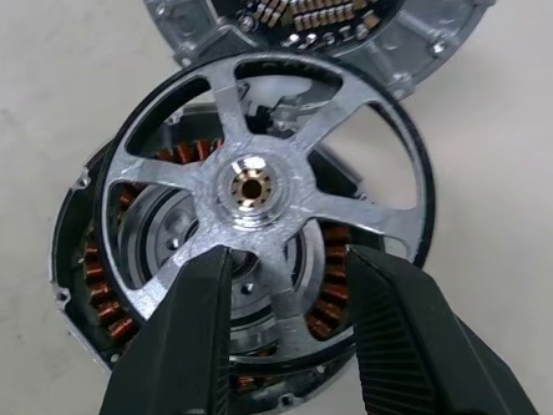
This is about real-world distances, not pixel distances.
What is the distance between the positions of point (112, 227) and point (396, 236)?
0.231 feet

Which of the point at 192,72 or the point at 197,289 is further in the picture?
the point at 192,72

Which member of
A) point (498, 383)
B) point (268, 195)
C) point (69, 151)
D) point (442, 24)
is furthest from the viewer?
point (69, 151)

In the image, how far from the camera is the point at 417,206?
4.25 inches

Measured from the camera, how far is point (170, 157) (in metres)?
0.13

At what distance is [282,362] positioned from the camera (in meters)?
0.12

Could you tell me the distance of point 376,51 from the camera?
0.14 m

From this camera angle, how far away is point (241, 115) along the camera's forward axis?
10.9 cm

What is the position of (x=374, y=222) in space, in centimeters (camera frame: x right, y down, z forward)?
(2.0, 0.3, 10.6)

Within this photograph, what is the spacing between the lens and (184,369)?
6.2 cm

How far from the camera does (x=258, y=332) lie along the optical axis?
126 millimetres

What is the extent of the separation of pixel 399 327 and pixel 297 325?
53 millimetres

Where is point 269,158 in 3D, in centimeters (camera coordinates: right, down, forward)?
(-0.2, -1.0, 10.5)

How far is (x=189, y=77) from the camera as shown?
0.11 m

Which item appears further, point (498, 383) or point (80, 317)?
point (80, 317)

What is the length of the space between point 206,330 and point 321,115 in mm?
60

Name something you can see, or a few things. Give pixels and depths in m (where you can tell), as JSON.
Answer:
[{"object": "spoked rotor", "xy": [267, 183], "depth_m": 0.104}, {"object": "motor housing", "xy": [106, 283]}]

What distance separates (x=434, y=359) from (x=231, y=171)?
57 millimetres
